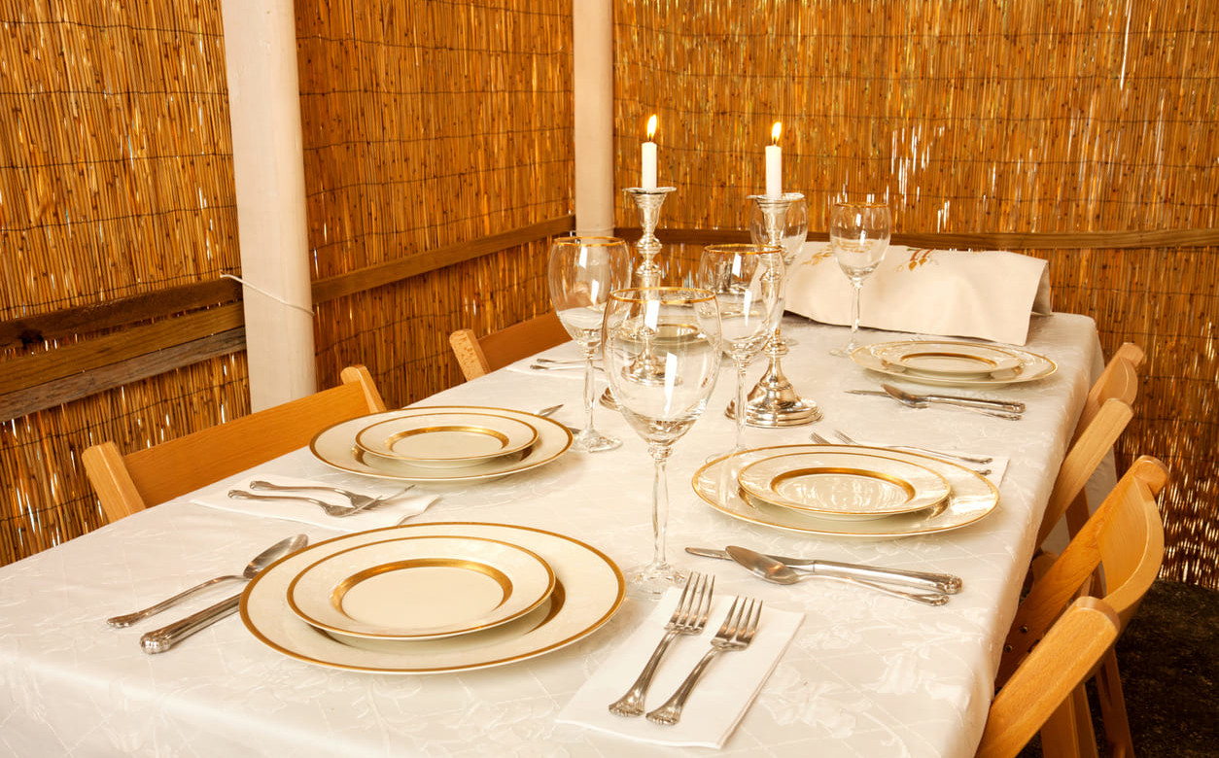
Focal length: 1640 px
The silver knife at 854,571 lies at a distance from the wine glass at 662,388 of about 0.23 m.
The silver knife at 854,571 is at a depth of 1.28 m.
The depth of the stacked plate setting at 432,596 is 1.21 m.
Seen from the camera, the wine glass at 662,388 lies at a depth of 1.19 m.
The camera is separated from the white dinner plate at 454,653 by 1.13 m.
